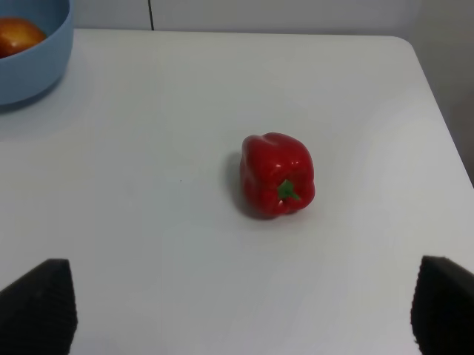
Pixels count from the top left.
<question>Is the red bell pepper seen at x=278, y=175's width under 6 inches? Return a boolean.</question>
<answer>True</answer>
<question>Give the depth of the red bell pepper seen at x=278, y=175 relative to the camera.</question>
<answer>Roughly 16.5 inches</answer>
